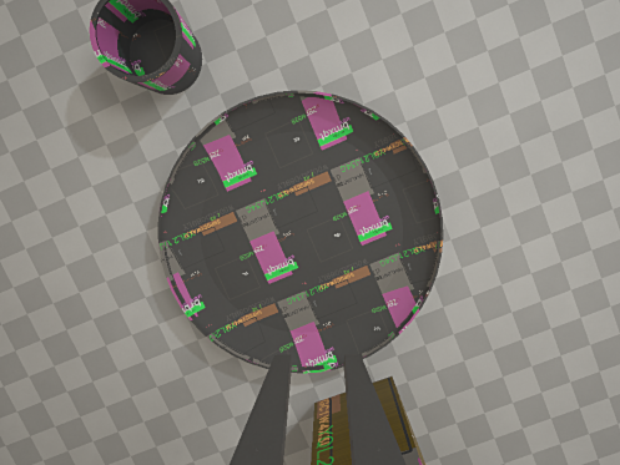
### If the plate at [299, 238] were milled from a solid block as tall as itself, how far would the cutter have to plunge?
roughly 1.4cm

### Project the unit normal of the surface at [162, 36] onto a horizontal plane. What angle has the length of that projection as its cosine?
roughly 90°

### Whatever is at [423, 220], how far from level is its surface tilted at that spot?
roughly 27°

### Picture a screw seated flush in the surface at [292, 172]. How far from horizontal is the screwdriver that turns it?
roughly 90°

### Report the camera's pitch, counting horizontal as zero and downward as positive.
roughly 82°

